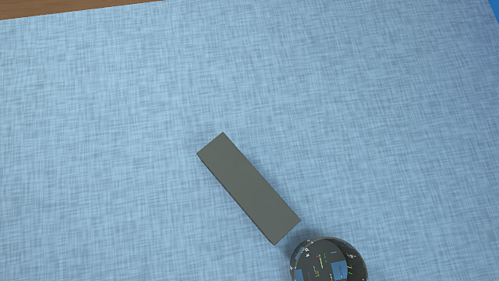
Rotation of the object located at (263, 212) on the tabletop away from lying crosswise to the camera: 49°
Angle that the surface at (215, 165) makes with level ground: 0°
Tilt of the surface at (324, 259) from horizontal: 0°
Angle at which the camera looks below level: 75°
